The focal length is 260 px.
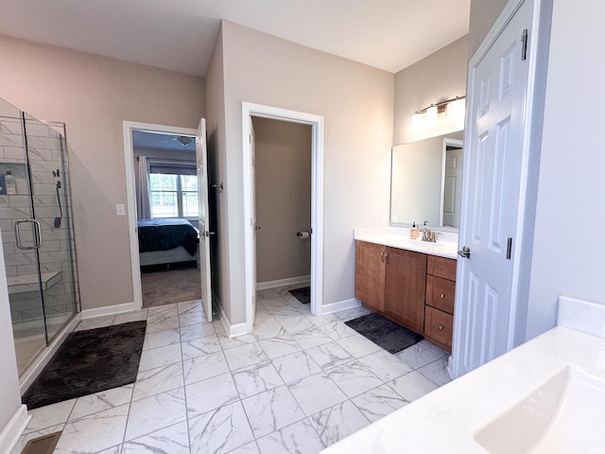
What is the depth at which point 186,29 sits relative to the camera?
7.40 ft

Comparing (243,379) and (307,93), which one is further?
(307,93)

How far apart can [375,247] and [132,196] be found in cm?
266

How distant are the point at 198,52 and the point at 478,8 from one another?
7.71 feet

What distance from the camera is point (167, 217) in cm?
712

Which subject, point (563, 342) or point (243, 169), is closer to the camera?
point (563, 342)

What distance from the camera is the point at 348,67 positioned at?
2.73 m

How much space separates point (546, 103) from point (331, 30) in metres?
1.98

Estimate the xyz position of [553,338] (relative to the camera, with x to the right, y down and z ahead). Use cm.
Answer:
(73, 32, 77)

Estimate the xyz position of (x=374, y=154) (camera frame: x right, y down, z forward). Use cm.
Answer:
(82, -82, 298)

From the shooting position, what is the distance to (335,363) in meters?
2.01

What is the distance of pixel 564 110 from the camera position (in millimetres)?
803

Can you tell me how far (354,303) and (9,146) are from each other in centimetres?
347

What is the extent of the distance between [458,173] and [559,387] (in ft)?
6.73

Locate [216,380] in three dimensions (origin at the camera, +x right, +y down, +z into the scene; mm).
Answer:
(-592, 1064, 1828)

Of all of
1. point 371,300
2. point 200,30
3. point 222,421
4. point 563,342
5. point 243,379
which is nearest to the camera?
point 563,342

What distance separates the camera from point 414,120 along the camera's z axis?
111 inches

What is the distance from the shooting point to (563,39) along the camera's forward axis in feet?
2.62

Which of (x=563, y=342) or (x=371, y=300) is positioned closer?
(x=563, y=342)

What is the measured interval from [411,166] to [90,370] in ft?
11.0

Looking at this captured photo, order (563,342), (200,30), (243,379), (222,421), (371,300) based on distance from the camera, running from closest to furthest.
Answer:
(563,342) → (222,421) → (243,379) → (200,30) → (371,300)

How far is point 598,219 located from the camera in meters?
0.75

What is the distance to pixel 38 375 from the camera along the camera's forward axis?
1852mm
